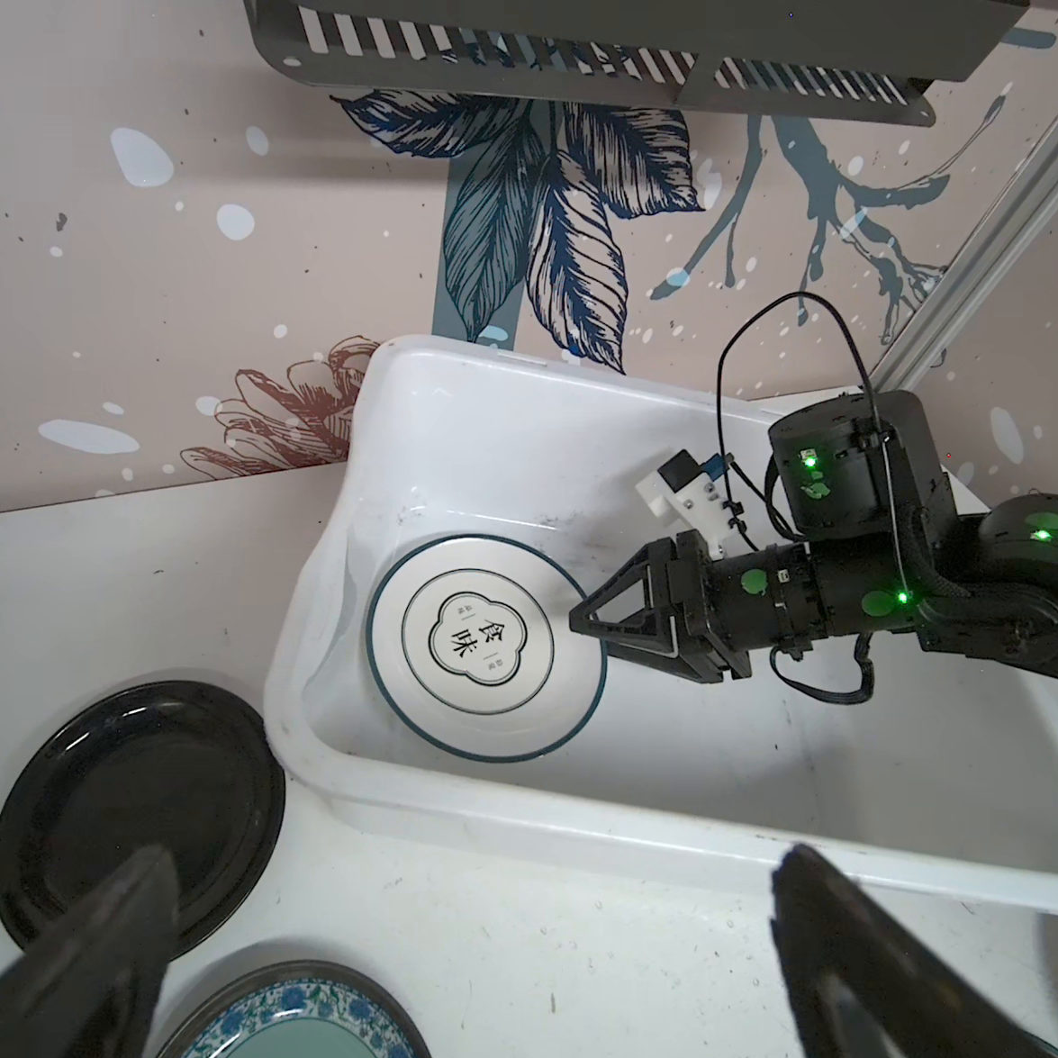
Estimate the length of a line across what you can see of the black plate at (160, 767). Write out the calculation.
True size ≈ 14.8 cm
Edges: (2, 810), (280, 823)
Apparent size = √((280 - 2)² + (823 - 810)²) = 278 px
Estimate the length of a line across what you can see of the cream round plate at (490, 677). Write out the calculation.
True size ≈ 17.8 cm
Edges: (441, 539), (526, 759)
Apparent size = √((526 - 441)² + (759 - 539)²) = 236 px
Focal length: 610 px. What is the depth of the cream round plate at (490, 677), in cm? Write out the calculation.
Depth = focal length · true size / apparent size = 610 · 17.8 / 236 = 46.0 cm
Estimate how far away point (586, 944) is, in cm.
35.7
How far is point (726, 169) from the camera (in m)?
0.53
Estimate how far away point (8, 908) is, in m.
0.31
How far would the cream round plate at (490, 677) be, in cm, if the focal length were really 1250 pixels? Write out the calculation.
Depth = focal length · true size / apparent size = 1250 · 17.8 / 236 = 94.3 cm
